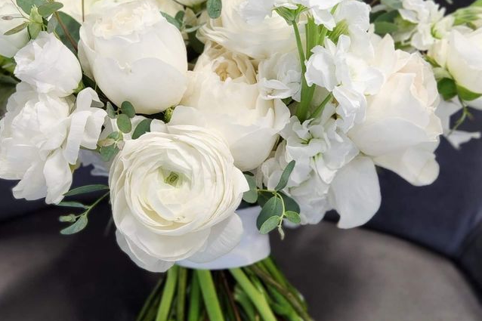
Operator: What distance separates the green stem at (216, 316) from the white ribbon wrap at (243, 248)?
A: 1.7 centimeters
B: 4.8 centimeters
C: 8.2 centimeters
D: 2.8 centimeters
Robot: B: 4.8 centimeters
